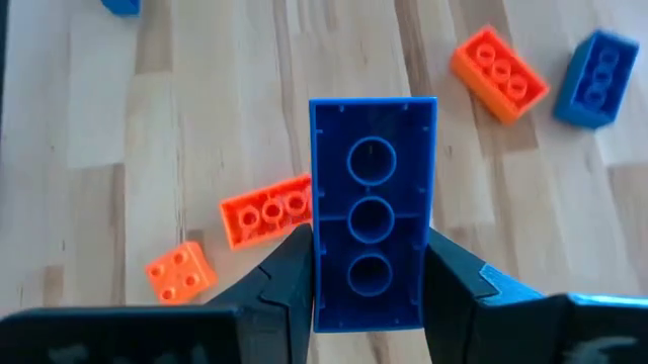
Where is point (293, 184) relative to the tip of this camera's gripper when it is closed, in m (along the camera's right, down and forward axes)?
(-0.035, -0.017, 0.108)

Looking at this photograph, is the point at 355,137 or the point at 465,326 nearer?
the point at 465,326

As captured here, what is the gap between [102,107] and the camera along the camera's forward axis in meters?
0.252

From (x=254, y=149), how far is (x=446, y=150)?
0.469ft

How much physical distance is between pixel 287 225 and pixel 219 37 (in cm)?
16.5

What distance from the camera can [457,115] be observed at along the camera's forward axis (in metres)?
0.250

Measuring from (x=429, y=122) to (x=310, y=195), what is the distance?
141 millimetres

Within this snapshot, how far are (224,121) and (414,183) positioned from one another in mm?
197

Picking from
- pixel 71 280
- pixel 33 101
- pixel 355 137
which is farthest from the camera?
pixel 33 101

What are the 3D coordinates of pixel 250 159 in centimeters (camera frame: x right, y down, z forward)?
(-5.9, -1.7, 24.4)

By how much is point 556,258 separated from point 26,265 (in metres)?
0.374

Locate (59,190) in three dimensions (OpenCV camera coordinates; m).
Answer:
(-0.200, 0.006, 0.239)

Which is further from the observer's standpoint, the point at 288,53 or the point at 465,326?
the point at 288,53

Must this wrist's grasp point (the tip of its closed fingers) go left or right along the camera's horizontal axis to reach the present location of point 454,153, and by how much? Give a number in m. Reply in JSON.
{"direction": "right", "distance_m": 0.081}

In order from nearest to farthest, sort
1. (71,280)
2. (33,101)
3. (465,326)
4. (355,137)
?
(465,326) < (355,137) < (71,280) < (33,101)

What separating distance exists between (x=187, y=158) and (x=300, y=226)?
17.5 centimetres

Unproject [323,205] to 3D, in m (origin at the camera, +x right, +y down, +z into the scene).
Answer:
(-0.002, 0.006, 0.090)

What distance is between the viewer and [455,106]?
251 mm

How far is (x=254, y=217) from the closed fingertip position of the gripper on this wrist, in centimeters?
12.4

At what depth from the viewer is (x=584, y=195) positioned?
0.238 meters

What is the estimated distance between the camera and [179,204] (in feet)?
0.780

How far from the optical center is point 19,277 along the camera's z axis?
0.228 metres

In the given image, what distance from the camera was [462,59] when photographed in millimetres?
234

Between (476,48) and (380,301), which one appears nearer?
(380,301)

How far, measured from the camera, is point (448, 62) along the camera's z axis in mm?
258

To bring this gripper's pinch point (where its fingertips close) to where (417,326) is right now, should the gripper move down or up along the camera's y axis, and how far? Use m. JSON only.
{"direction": "down", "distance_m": 0.022}

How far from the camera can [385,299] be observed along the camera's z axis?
0.094m
